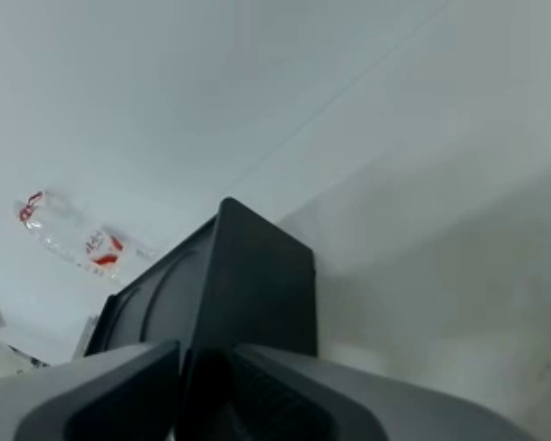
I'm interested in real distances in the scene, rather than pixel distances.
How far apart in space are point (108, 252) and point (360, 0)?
511 mm

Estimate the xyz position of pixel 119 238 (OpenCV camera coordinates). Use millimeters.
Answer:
(-293, 36, 450)

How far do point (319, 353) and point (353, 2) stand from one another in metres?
0.286

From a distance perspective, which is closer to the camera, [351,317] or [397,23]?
[351,317]

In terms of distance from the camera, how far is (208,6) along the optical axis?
0.683ft

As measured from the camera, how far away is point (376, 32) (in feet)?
0.772

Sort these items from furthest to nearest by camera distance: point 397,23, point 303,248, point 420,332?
point 397,23, point 303,248, point 420,332

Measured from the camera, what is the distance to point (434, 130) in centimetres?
16.8

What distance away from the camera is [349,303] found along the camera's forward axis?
0.153 meters

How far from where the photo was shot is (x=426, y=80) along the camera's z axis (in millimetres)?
195

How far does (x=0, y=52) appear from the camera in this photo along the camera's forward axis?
195 millimetres

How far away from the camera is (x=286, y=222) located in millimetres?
242

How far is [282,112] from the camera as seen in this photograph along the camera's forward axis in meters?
0.300

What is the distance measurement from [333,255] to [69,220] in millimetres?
471

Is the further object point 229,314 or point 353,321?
point 353,321

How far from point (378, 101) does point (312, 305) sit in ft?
0.600

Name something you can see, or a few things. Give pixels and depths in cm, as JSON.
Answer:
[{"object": "box", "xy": [256, 284], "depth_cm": 13.9}]

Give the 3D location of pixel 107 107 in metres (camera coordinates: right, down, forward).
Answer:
(-0.205, -0.146, 0.276)
